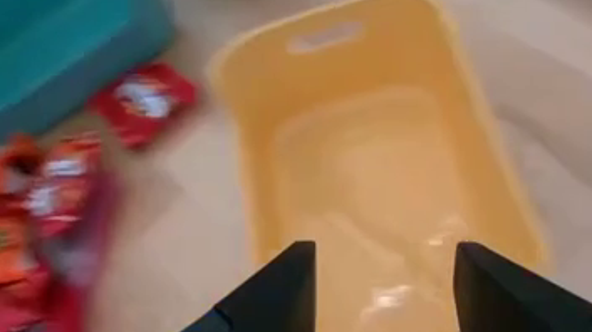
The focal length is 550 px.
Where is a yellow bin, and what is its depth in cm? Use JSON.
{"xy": [378, 178], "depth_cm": 35.3}
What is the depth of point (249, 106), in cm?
34.8
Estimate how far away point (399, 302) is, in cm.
31.3
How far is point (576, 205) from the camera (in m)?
0.320
